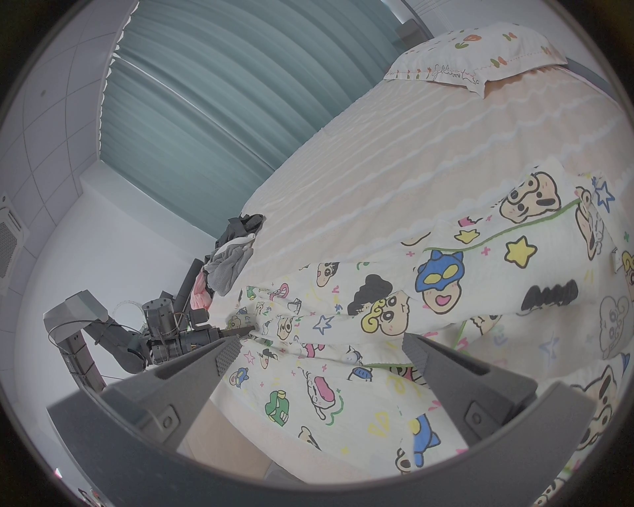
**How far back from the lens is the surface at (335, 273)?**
Looks like 21.3 cm.

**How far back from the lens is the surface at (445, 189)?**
Looks like 16.9 cm.

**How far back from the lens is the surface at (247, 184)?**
Looks like 172.0 cm.

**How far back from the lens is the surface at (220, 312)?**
Looks like 53.3 cm.

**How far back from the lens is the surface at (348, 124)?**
Looks like 59.7 cm.

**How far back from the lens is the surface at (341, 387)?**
Looks like 13.9 cm.

